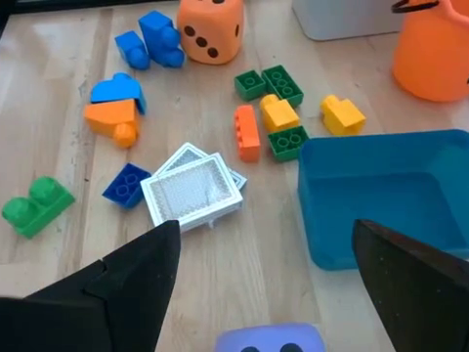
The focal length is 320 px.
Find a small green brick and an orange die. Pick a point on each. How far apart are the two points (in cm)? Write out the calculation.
Small green brick: pixel (286, 140), depth: about 37.5 cm
Orange die: pixel (210, 19), depth: about 41.9 cm
Difference in the image plane: about 19.2 cm
Depth difference = 41.9 - 37.5 = 4.4 cm
Total distance = sqrt(difference in the image plane^2 + depth difference^2) = sqrt(19.2^2 + 4.4^2) = 19.7 cm
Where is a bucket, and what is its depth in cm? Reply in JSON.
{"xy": [464, 35], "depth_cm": 32.4}
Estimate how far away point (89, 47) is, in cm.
50.6
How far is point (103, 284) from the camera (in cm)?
6.2
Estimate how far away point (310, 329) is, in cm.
22.7
